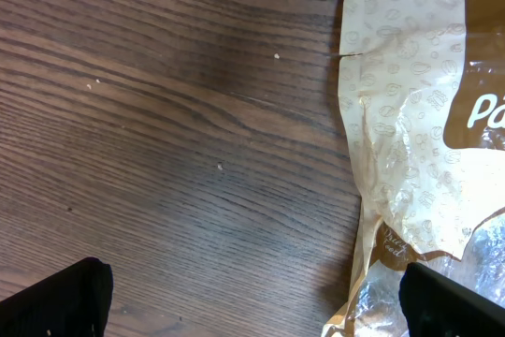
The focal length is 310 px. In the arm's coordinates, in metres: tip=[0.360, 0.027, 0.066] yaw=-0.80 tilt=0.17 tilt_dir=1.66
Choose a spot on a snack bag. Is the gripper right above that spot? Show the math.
Snack bag: pixel (445, 66)
Going straight down, the gripper lands at: (269, 185)
Gap right in the image ~ 0.066 m
Gap up in the image ~ 0.063 m
Image right, in the arm's axes = (cos(yaw), sin(yaw)) = (cos(-0.80), sin(-0.80)) = (0.697, -0.717)
Image up, in the arm's axes = (-sin(yaw), cos(yaw)) = (0.717, 0.697)
Move = gap right * image right + gap up * image up = 0.066 * (0.697, -0.717) + 0.063 * (0.717, 0.697) = (0.091, -0.003) m
Goal = tip + move = (0.360, 0.027) + (0.091, -0.003) = (0.451, 0.024) m
Length of the move = sqrt(0.091**2 + (-0.003)**2) = 0.091 m
Lined up (within 0.02 m)? 0.091 >= 0.02, so no
